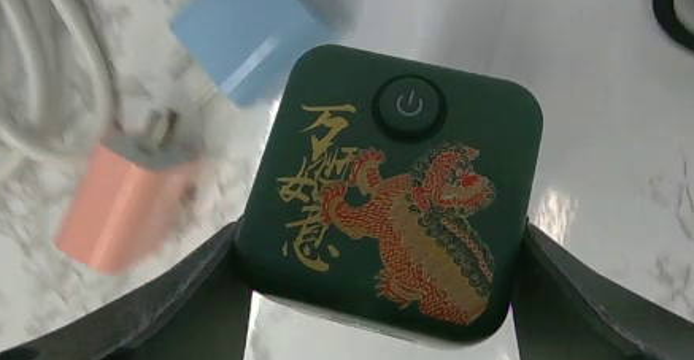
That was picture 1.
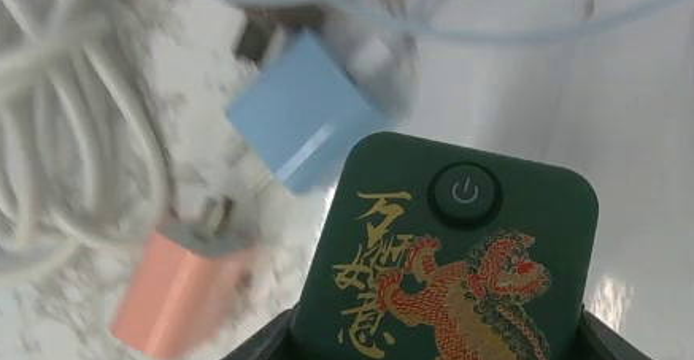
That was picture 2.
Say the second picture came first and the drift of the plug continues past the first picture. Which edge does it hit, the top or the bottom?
The top
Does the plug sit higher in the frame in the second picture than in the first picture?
No
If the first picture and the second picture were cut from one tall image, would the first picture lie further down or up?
Down
